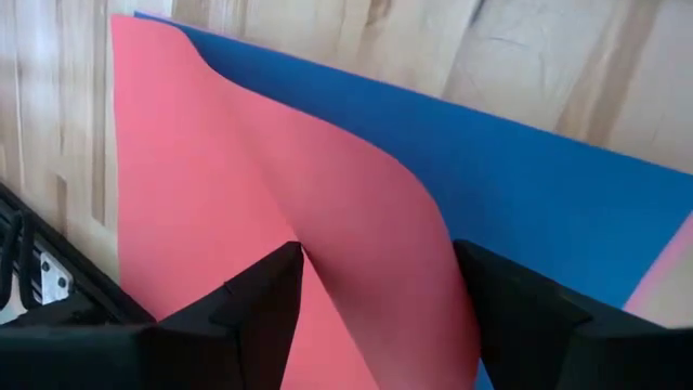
closest to end effector among the blue sheet near (541, 184) and the red sheet near (379, 249) ... The red sheet.
